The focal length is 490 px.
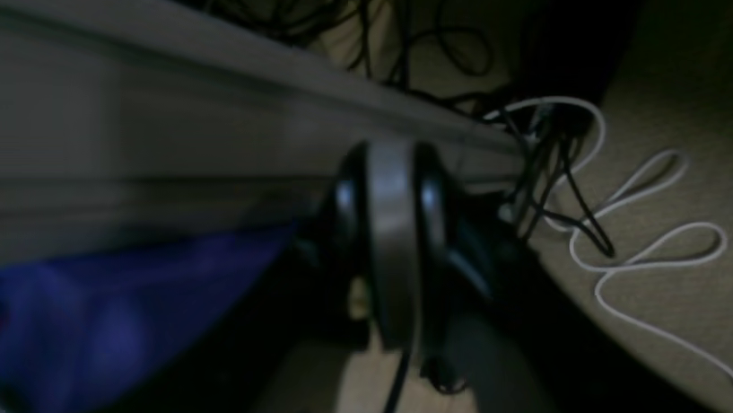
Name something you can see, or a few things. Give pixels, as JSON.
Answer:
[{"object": "white cable", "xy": [658, 245]}]

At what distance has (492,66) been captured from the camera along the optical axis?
2.397 ft

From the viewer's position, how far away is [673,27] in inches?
24.51

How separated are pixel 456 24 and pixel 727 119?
398mm

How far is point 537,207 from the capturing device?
71.2cm

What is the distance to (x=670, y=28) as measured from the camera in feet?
2.046

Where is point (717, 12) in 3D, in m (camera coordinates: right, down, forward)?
(0.453, -0.251, 0.599)

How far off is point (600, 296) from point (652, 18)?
1.281 feet

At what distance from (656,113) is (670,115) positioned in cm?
1.8

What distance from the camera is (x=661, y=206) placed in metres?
0.643

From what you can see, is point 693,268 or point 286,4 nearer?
point 693,268

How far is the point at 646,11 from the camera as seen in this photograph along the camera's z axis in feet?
2.085

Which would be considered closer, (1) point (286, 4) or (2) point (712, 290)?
(2) point (712, 290)

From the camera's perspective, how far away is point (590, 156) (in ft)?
2.223

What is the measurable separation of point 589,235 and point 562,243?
0.038m

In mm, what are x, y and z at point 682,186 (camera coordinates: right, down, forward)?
(428, -27, 630)

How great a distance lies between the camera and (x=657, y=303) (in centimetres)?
65.4
